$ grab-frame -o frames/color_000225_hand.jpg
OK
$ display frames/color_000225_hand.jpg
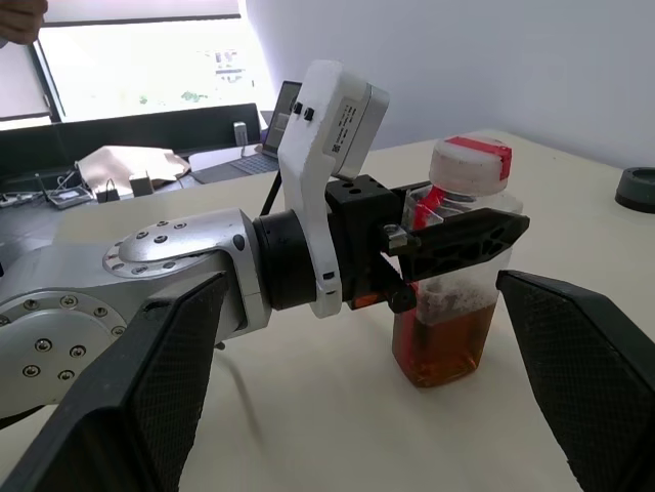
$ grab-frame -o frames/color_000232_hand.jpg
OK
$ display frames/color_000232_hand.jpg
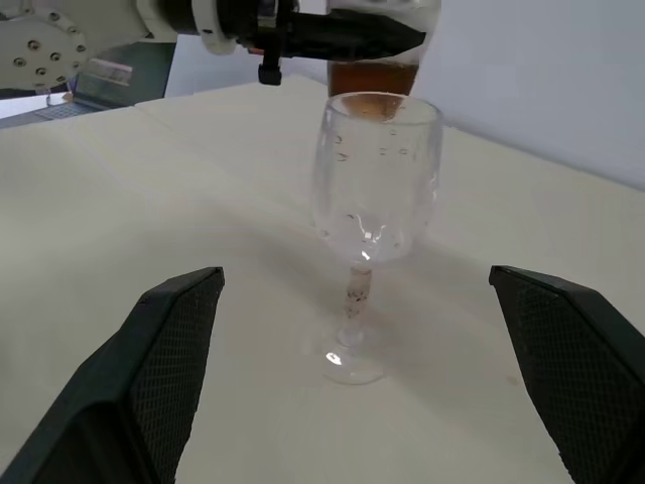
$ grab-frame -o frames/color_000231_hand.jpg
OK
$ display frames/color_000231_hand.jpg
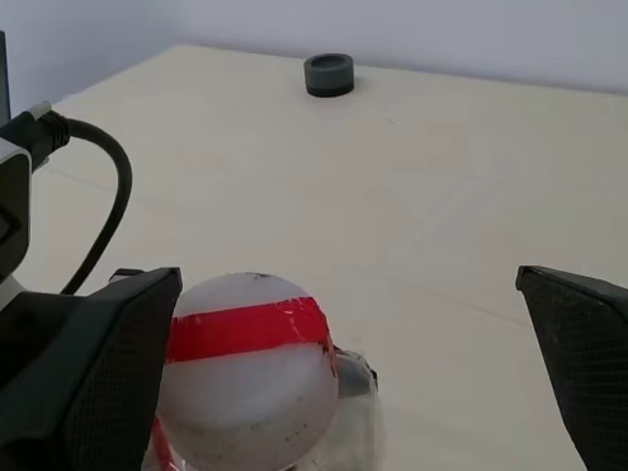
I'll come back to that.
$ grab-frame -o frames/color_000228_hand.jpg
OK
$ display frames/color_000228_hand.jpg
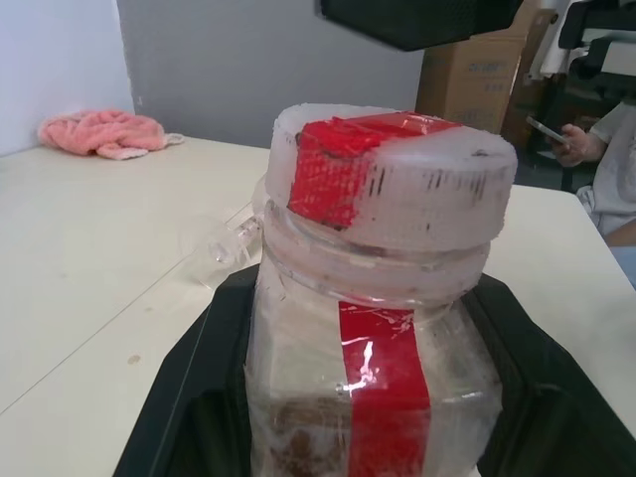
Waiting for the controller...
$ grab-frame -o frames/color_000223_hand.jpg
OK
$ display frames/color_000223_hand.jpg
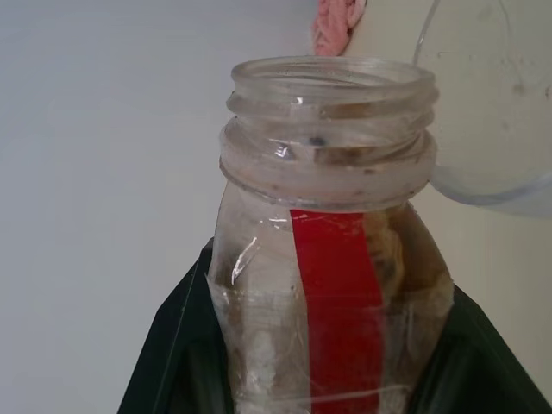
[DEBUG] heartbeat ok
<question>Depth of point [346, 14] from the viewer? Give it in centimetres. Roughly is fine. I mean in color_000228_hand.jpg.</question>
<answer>8</answer>
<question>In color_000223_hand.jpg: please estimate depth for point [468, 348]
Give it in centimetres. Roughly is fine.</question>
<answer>6</answer>
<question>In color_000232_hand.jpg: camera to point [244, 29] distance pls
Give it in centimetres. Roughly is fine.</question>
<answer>22</answer>
